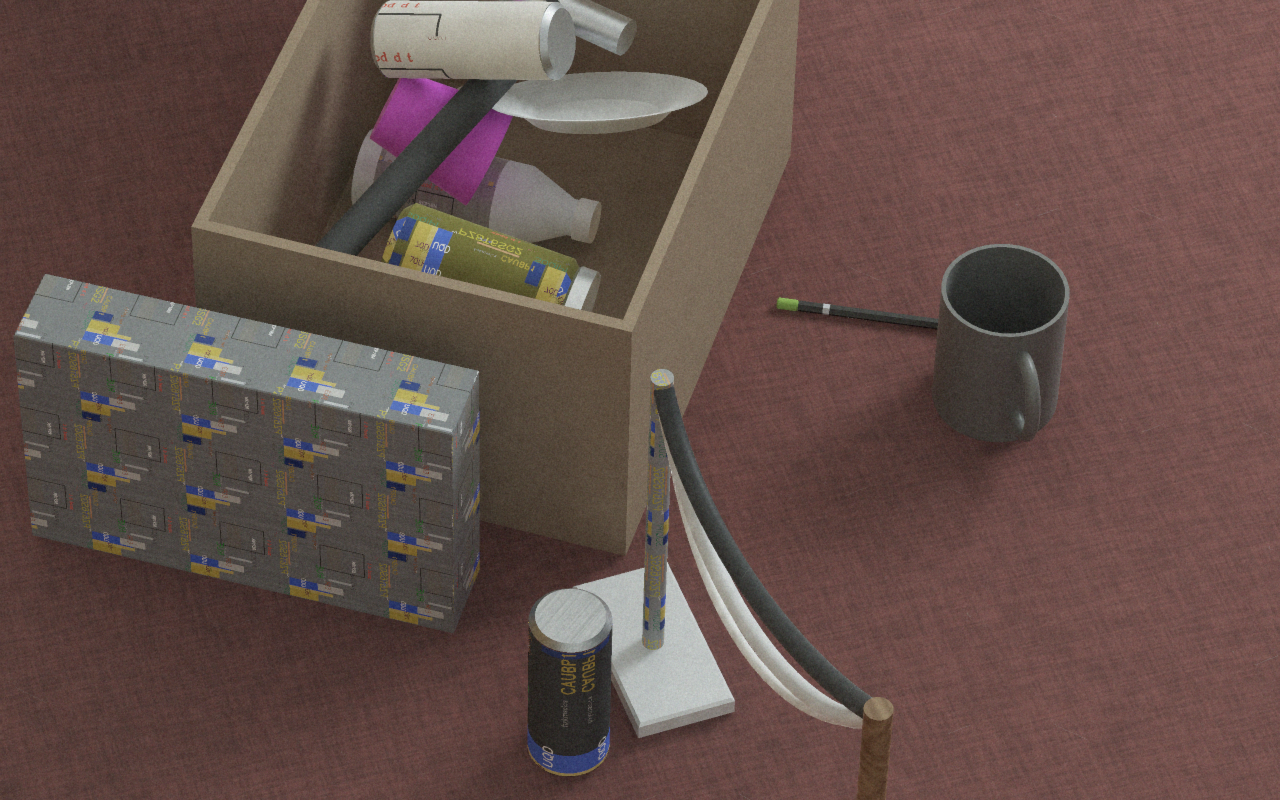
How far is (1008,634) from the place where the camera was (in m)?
3.58

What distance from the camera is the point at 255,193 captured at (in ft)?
11.85

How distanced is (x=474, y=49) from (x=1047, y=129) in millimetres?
478

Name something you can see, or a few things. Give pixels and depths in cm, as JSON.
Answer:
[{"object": "plate", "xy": [600, 101], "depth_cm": 376.7}, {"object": "can", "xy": [473, 40], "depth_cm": 365.3}]

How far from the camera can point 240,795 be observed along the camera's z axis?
11.404 feet

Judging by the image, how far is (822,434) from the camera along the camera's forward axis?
369.7 centimetres

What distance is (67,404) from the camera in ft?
11.52

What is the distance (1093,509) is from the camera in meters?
3.66

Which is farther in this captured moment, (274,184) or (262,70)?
(262,70)

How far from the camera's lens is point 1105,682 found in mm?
3554

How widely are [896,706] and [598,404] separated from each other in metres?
0.28

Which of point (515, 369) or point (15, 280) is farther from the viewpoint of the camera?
point (15, 280)

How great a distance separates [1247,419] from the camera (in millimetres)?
3715

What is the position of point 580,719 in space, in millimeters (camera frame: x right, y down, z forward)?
(-38, 204, 3444)

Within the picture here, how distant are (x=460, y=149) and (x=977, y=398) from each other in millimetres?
393

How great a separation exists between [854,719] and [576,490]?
20.20 inches

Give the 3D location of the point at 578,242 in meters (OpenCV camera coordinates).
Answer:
(-0.043, -0.111, 3.811)
